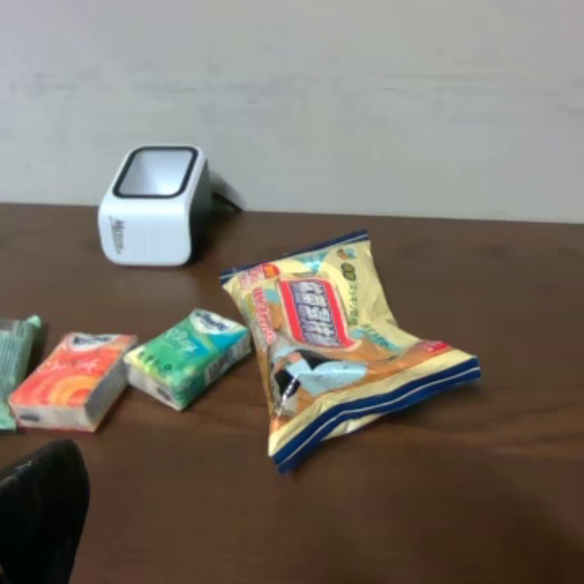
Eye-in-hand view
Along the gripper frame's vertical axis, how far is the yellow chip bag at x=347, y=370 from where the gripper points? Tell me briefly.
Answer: It's 9.2 centimetres down in the gripper's frame.
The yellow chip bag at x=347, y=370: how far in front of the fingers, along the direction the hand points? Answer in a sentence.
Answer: The axial distance from the jaws to the yellow chip bag is 17.7 centimetres.
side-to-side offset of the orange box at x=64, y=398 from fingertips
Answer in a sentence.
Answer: The side-to-side move that centers the gripper on the orange box is 17.0 centimetres left.
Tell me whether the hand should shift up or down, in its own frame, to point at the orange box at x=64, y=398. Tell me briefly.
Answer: Go down.
